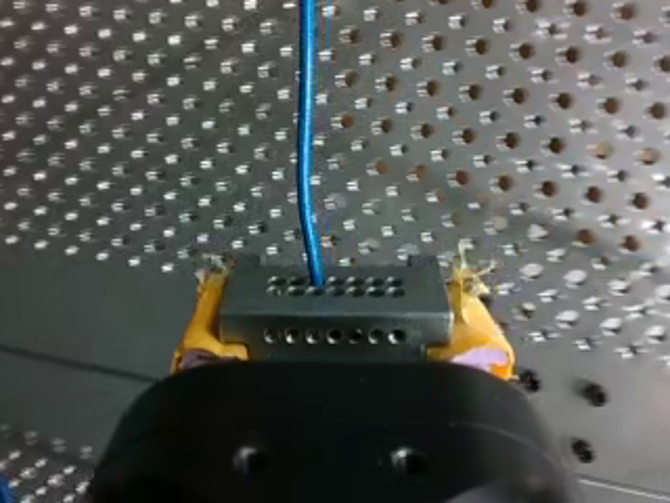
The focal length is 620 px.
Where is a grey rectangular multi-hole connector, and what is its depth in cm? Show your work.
Position in the image: (373, 317)
Edge pixels: (220, 309), (449, 309)
Span in pixels = 449 − 220 = 229 px
Actual span ≈ 4.3 cm
Distance = focal length × actual span / span in pixels = 620 × 4.3 / 229 = 11.6 cm
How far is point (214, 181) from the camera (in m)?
0.332
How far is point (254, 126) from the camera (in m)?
0.321
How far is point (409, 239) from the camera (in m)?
0.314
